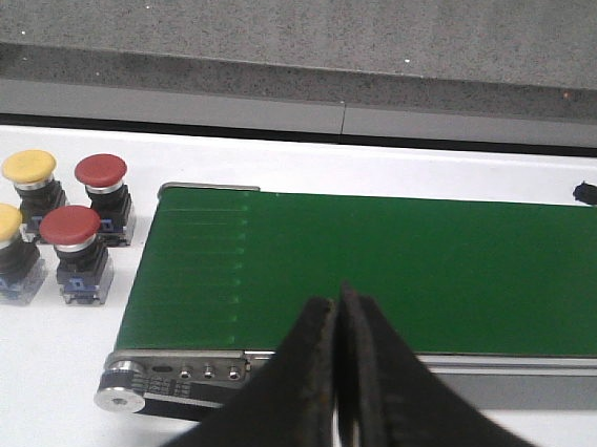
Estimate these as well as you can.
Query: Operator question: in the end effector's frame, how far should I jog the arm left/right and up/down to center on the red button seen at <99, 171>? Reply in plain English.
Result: To center the red button seen at <99, 171> on the tool axis, the gripper moves 0.183m left and 0.041m down.
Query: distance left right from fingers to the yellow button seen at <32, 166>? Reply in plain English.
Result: With respect to the gripper tips, the lateral displacement of the yellow button seen at <32, 166> is 0.232m left.
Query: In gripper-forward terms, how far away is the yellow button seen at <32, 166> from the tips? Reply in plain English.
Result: Looking down the gripper's axis, the fingertips are behind the yellow button seen at <32, 166> by 0.300m.
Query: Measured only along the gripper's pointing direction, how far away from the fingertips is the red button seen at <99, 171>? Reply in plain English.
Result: Only counting the approach direction, the red button seen at <99, 171> is forward of the fingertip plane by 0.302m.
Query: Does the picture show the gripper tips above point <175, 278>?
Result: No.
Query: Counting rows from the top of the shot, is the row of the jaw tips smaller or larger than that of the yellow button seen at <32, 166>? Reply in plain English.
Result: The row number is larger for the jaw tips.
